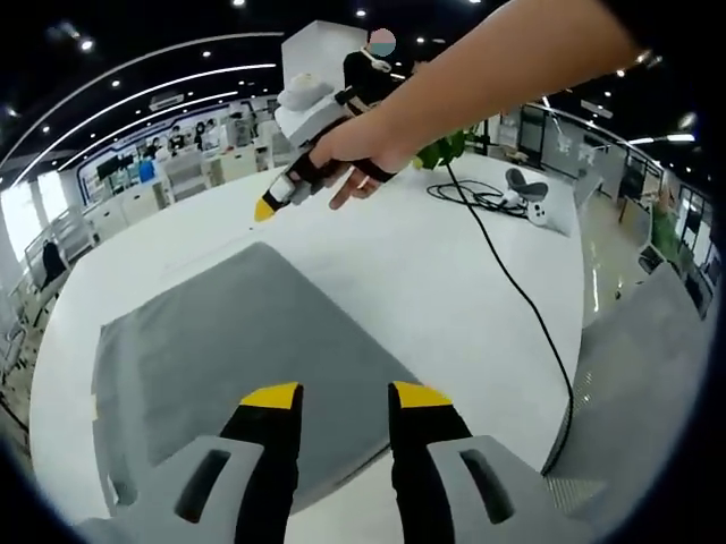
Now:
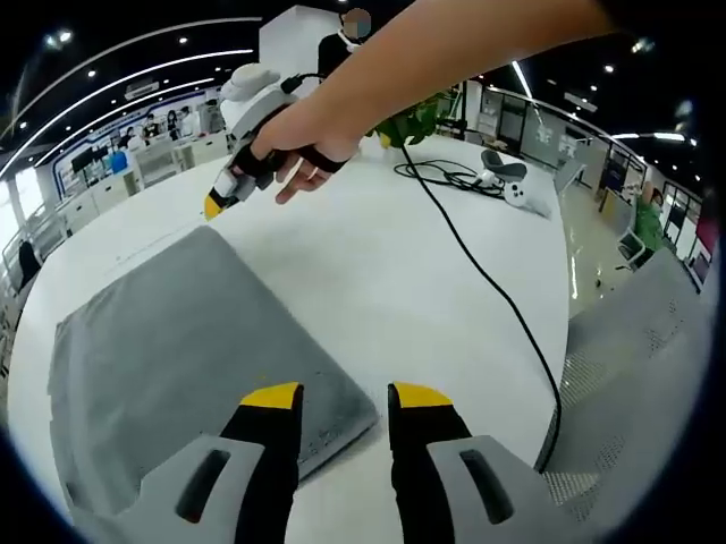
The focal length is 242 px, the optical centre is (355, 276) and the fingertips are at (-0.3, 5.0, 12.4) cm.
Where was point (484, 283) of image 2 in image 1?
[515, 294]
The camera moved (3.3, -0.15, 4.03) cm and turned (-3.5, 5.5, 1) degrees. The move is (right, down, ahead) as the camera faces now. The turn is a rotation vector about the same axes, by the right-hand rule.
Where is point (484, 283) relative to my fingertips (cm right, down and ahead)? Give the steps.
Same point in image 1: (515, 294)
Lens distortion: too large to triangulate
Depth by eye ≈ 25.8 cm
Right of the camera ≈ 15.4 cm
Down from the camera ≈ 0.9 cm
Offset = (right, down, depth) - fingertips = (15.4, 0.9, 25.8) - (-0.3, 5.0, 12.4) = (15.7, -4.1, 13.4) cm
Between the fingers? no
